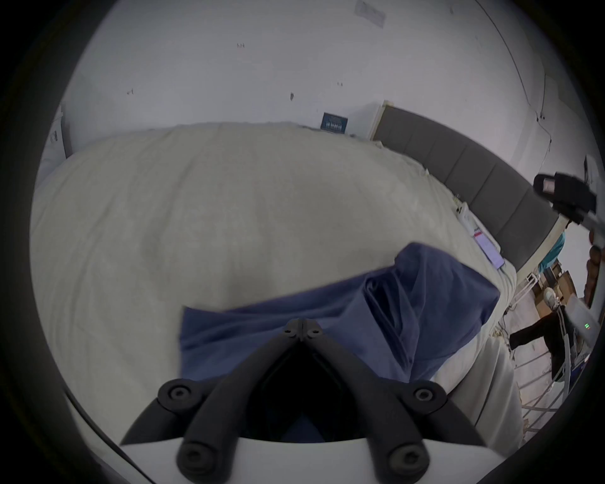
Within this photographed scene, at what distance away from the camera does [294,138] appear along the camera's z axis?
0.595 meters

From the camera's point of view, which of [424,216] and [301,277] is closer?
[301,277]

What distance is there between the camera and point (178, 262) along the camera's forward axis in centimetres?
17.0

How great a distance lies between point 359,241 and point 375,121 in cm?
115.9

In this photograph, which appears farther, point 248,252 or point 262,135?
point 262,135

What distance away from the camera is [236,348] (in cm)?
12.4

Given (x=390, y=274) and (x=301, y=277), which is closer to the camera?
(x=390, y=274)

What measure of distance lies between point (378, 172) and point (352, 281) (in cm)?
45.8

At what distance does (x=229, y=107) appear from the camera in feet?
2.467

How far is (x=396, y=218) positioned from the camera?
349 millimetres

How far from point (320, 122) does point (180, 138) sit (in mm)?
839

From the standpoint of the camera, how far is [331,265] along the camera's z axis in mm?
224

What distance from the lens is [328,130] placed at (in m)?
1.015

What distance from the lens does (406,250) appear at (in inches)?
8.02

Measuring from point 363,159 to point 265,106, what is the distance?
2.243 ft

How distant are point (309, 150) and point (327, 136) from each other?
0.317 metres

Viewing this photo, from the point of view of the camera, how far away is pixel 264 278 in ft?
0.620

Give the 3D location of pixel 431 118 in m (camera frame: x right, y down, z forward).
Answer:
(1.121, -1.087, 1.038)

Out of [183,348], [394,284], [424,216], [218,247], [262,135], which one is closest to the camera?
[183,348]

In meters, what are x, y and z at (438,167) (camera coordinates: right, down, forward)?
(0.617, -0.342, 0.616)

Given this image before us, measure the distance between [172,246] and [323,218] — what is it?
0.223 meters

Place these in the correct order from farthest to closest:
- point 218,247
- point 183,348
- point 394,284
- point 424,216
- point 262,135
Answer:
point 262,135 → point 424,216 → point 218,247 → point 394,284 → point 183,348

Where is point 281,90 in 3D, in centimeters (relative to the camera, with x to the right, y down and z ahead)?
(-12.2, -85.8, 76.2)
